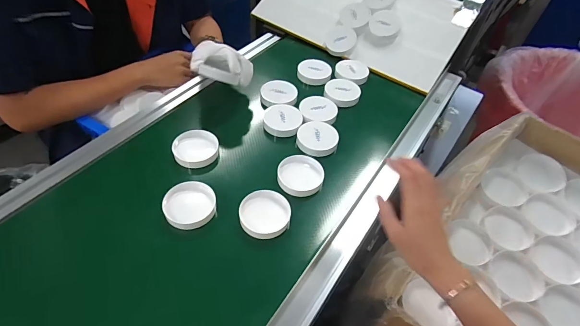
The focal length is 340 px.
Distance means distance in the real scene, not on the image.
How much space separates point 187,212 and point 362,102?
469 millimetres

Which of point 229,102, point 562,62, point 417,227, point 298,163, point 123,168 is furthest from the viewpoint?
point 562,62

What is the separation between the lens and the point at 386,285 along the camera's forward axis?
0.47m

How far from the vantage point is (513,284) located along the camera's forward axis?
1.683 ft

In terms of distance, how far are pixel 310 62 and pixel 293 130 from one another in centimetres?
22.6

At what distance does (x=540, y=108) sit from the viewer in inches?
50.15

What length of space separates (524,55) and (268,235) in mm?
1182

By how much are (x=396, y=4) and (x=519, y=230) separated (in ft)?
2.02

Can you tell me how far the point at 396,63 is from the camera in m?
0.81

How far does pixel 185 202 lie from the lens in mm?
524

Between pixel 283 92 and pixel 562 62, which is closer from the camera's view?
pixel 283 92

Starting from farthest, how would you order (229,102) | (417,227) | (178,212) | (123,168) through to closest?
(229,102)
(123,168)
(178,212)
(417,227)

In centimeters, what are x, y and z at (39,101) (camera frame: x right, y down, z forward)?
(-50.5, -12.3, 68.0)

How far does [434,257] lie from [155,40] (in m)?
0.81

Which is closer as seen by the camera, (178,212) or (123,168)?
(178,212)

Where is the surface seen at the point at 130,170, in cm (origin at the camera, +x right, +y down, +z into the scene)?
(-31.4, 1.5, 66.5)

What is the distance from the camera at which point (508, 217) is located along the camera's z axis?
568 millimetres

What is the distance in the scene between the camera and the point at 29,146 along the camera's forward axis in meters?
1.53

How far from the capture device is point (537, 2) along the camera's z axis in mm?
1594

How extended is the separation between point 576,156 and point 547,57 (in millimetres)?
815

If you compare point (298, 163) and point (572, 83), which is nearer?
point (298, 163)

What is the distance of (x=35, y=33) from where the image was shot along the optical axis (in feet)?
2.10

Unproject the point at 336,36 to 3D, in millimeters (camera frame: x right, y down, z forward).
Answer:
(117, -321, 857)
